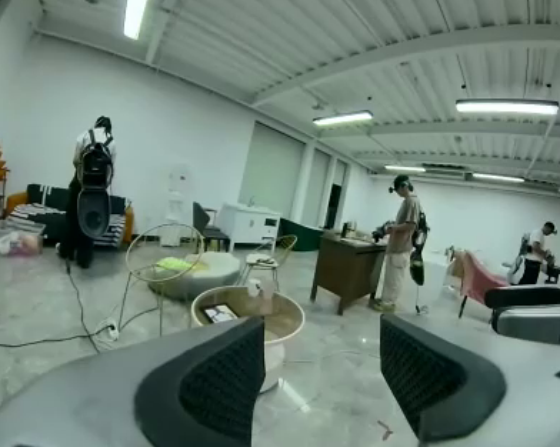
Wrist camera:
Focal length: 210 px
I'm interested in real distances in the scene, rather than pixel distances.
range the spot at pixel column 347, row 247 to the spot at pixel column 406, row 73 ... 2.2 m
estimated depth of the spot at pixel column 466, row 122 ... 2.3 m
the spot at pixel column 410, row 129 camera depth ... 3.1 m
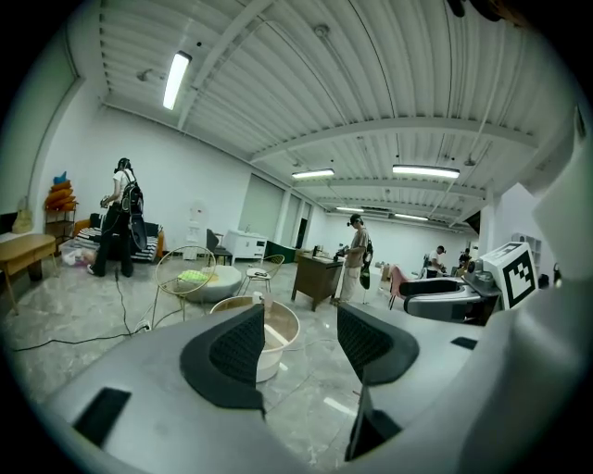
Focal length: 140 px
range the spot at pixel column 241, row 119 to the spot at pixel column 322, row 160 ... 1.9 m
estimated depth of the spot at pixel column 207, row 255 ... 3.0 m
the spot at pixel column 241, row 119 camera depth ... 2.0 m
